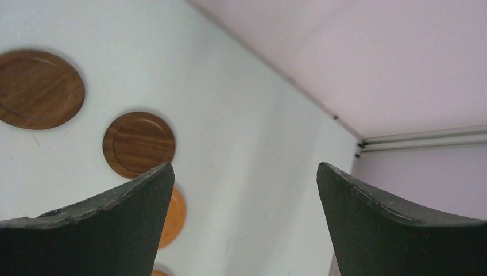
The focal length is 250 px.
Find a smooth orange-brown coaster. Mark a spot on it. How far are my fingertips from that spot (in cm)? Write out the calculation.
Where the fingertips would meet: at (244, 167), depth ≈ 14.9 cm
Smooth orange-brown coaster: at (41, 83), depth ≈ 27.0 cm
Forward = object depth - fingertip depth = 27.0 - 14.9 = 12.1 cm
Right of the fingertips ≈ -22.5 cm
Down from the fingertips ≈ -7.9 cm
Total distance = sqrt(forward^2 + right^2 + down^2) = sqrt(12.1^2 + (-22.5)^2 + (-7.9)^2) = 26.7 cm
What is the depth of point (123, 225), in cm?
9.1
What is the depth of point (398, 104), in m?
0.46
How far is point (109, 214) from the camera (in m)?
0.08
